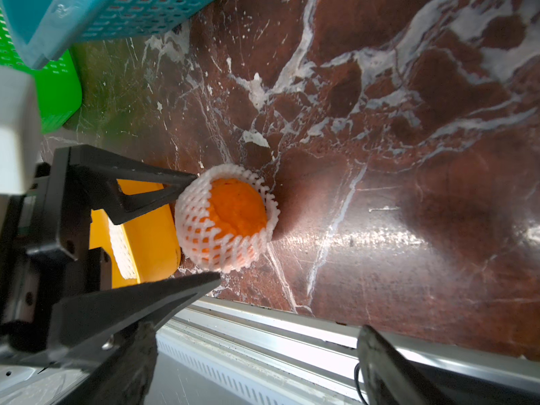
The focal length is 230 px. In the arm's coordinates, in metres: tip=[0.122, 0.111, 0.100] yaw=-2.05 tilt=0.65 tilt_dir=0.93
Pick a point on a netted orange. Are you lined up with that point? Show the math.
Netted orange: at (228, 217)
Spot straight below the gripper: (335, 237)
Error right in the picture ≈ -0.054 m
Error up in the picture ≈ 0.019 m
Picture right, in the arm's axes = (cos(yaw), sin(yaw)) = (cos(-2.05), sin(-2.05)) = (-0.461, -0.887)
Picture up, in the arm's axes = (-sin(yaw), cos(yaw)) = (0.887, -0.461)
Move = error right × picture right + error up × picture up = -0.054 × (-0.461, -0.887) + 0.019 × (0.887, -0.461) = (0.042, 0.039) m
New position = tip + move = (0.122, 0.111) + (0.042, 0.039) = (0.164, 0.150) m
Length of the move = √(0.042² + 0.039²) = 0.057 m
Lined up (within 0.02 m)? 0.057 ≥ 0.02, so no
